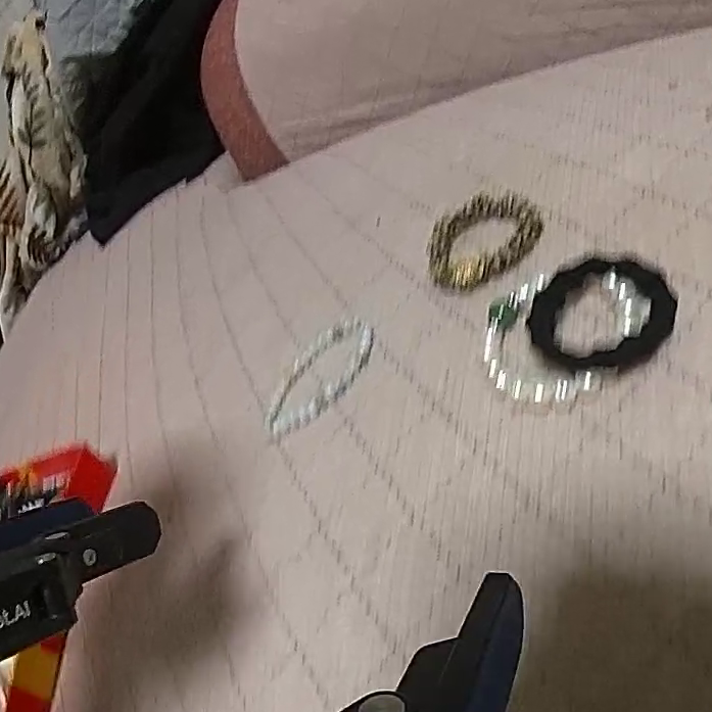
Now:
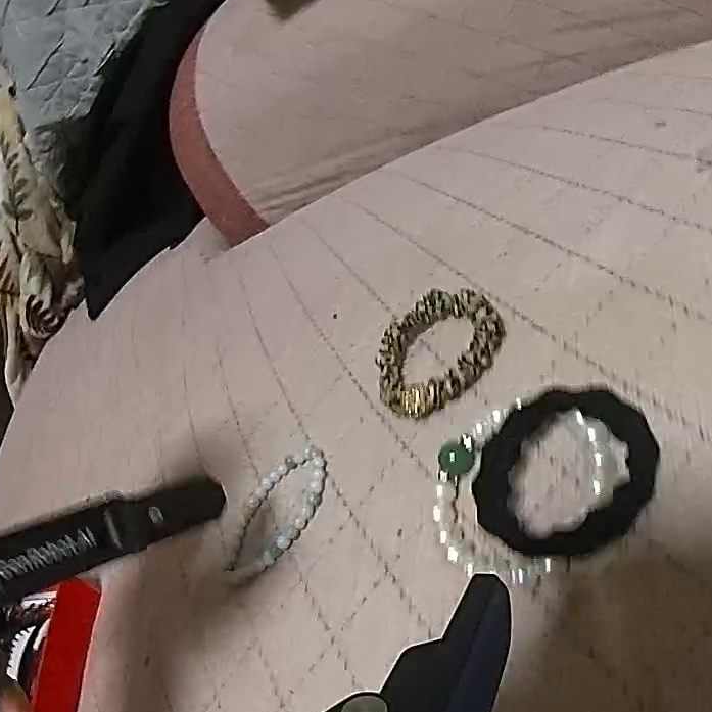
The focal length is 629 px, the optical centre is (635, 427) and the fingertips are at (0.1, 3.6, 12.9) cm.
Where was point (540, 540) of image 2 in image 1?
[582, 358]
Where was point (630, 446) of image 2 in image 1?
[653, 300]
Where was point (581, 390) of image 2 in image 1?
[615, 260]
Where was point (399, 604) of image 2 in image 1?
[446, 428]
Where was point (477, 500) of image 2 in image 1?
[527, 329]
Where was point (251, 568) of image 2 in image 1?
[294, 418]
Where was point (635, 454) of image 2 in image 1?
[657, 304]
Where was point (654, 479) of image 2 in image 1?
[673, 319]
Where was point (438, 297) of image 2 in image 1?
[484, 201]
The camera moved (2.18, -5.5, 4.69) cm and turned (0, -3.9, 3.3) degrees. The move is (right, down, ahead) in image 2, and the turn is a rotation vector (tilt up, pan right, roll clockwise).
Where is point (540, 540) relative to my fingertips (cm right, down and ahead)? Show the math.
Same point in image 1: (582, 358)
Lens distortion: small
With the camera's turn undone = (582, 358) rotated by (0, 3.9, -3.3) degrees = (621, 360)
Shift in y = 360 - 540 = -180 px
Pixels from centre = 360 - 427 = -67 px
Depth = (focal length · move down - pixels from centre · move ahead) / shift = (629 · (-5.5) - (-67) · 4.69) / (-180) = (-3459.5 - (-314.23)) / (-180) = -3145.27 / (-180) = 17.5 cm
Right of the camera = (x - centre x) · depth / focal length = (540 - 635) · 17.5 / 629 = -2.6 cm
Down from the camera = (y - centre y) · depth / focal length = (540 - 427) · 17.5 / 629 = 3.1 cm
Offset = (right, down, depth) - fingertips = (-2.6, 3.1, 17.5) - (0.1, 3.6, 12.9) = (-2.7, -0.5, 4.6) cm
Would the fingertips close on that exact spot? no
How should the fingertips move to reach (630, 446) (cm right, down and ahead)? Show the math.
Same point in image 1: (653, 300)
Lens distortion: small
With the camera's turn undone = (653, 300) rotated by (0, 3.9, -3.3) degrees = (689, 297)
Shift in y = 297 - 446 = -149 px
Pixels from centre = 297 - 427 = -130 px
Depth = (focal length · move down - pixels from centre · move ahead) / shift = (629 · (-5.5) - (-130) · 4.69) / (-149) = (-3459.5 - (-609.7)) / (-149) = -2849.8 / (-149) = 19.1 cm
Right of the camera = (x - centre x) · depth / focal length = (630 - 635) · 19.1 / 629 = -0.2 cm
Down from the camera = (y - centre y) · depth / focal length = (446 - 427) · 19.1 / 629 = 0.6 cm
Offset = (right, down, depth) - fingertips = (-0.2, 0.6, 19.1) - (0.1, 3.6, 12.9) = (-0.3, -3.0, 6.2) cm
Would the fingertips close on that exact spot? no
